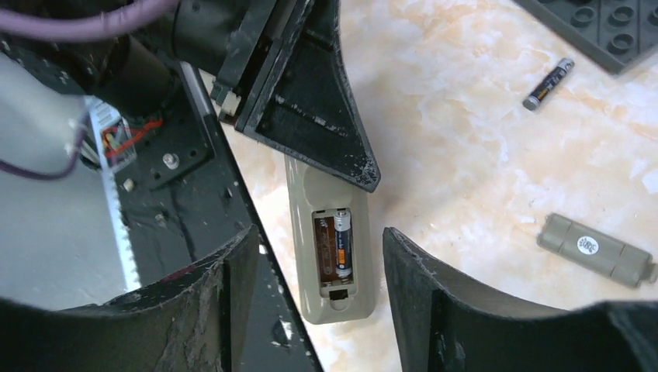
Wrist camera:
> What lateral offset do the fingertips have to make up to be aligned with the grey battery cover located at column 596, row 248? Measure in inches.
Probably 6.6 in to the right.
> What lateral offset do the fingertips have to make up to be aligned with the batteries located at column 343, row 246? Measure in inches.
Probably 0.5 in to the right.
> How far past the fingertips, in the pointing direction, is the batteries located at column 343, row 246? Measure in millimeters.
Around 26 mm to go.
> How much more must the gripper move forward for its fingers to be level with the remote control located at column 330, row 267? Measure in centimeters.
1.8 cm more.
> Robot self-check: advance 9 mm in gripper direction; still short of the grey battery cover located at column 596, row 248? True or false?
True.
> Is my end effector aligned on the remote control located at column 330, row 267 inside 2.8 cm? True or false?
False.
